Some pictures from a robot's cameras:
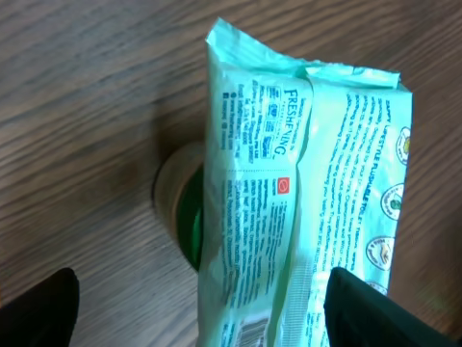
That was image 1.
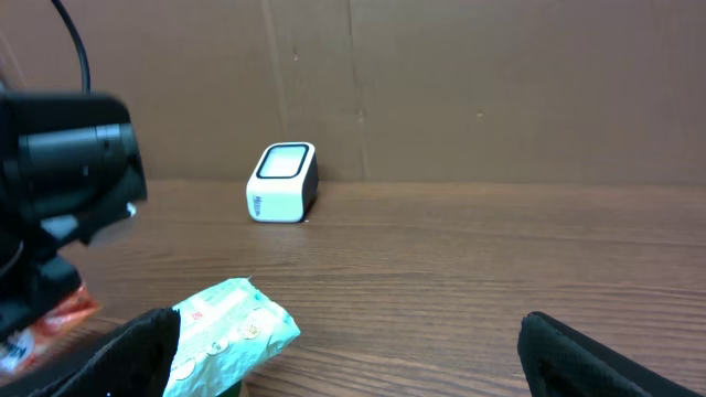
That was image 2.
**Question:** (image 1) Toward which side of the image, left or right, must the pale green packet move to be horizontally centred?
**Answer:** Left

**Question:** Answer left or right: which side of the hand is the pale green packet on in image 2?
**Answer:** Left

